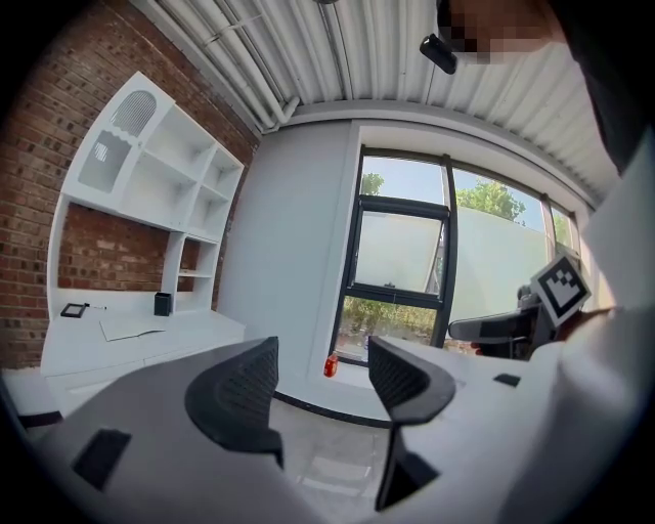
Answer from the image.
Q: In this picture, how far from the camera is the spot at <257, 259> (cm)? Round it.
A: 131 cm
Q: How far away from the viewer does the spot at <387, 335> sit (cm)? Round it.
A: 132 cm
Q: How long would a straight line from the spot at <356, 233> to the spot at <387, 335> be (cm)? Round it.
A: 100 cm
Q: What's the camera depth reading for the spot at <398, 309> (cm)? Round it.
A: 132 cm
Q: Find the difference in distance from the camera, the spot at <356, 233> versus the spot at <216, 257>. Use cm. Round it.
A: 39 cm
